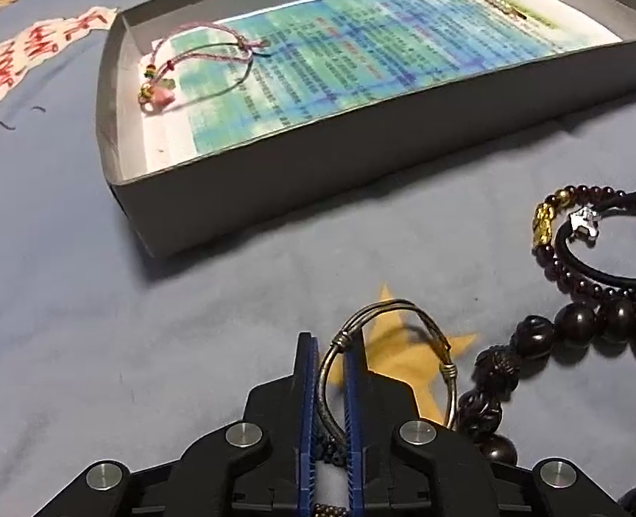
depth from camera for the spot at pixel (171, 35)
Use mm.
261 millimeters
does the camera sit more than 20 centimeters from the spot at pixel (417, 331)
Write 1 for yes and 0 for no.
0
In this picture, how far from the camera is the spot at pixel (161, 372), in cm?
12.9 centimeters
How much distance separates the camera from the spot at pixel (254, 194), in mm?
145 millimeters
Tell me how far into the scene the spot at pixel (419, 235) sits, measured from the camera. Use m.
0.149 meters
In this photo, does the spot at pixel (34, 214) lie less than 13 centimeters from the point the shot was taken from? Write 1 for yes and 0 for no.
0
